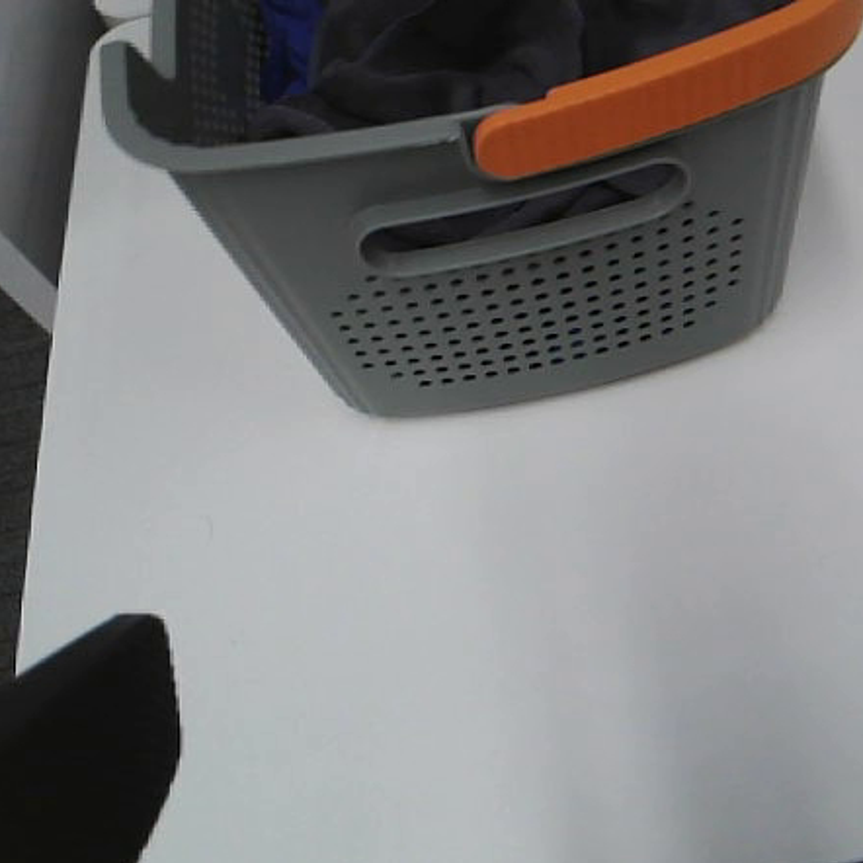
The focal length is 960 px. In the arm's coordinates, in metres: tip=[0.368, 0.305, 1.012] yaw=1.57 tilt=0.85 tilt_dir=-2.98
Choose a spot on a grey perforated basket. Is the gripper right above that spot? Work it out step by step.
Grey perforated basket: at (631, 287)
Going straight down, the gripper lands at: (668, 845)
Error right in the picture ≈ -0.001 m
Error up in the picture ≈ 0.206 m
Picture right, in the arm's axes = (cos(yaw), sin(yaw)) = (cos(1.57), sin(1.57)) = (0.001, 1.000)
Picture up, in the arm's axes = (-sin(yaw), cos(yaw)) = (-1.000, 0.001)
Move = error right * picture right + error up * picture up = -0.001 * (0.001, 1.000) + 0.206 * (-1.000, 0.001) = (-0.206, -0.001) m
New position = tip + move = (0.368, 0.305) + (-0.206, -0.001) = (0.162, 0.304) m
Distance to move = sqrt((-0.206)^2 + (-0.001)^2) = 0.206 m
Lined up (within 0.02 m)? 0.206 >= 0.02, so no
